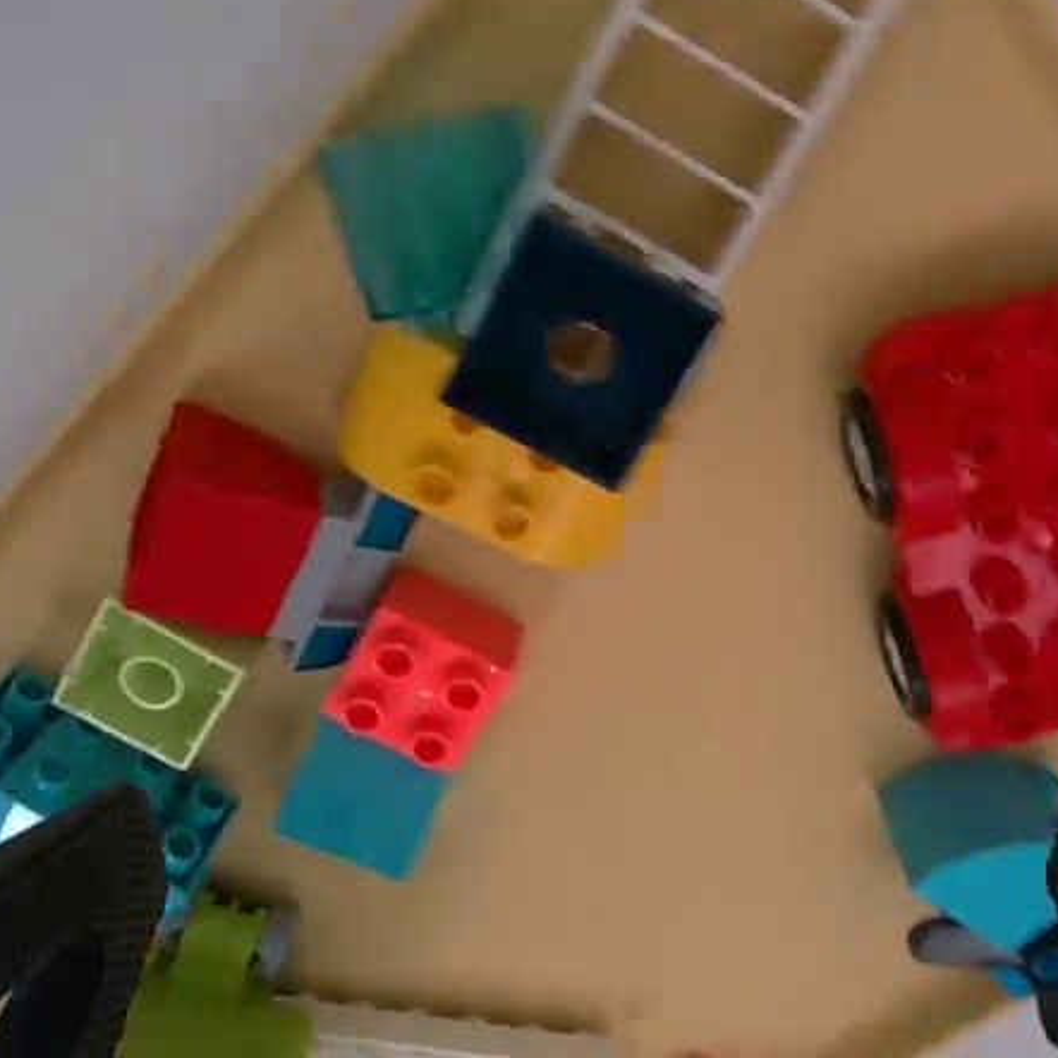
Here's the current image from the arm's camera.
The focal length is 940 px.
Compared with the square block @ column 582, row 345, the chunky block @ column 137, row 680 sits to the left in the photo.
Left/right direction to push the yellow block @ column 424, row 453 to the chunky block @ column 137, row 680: left.
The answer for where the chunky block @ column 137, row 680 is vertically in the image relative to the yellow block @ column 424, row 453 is down.
